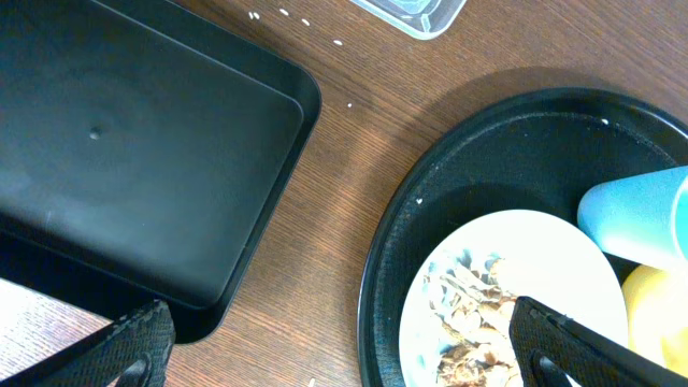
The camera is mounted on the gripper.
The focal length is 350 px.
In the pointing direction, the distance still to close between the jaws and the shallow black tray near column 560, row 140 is twenty-one centimetres.
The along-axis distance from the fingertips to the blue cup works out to fourteen centimetres.
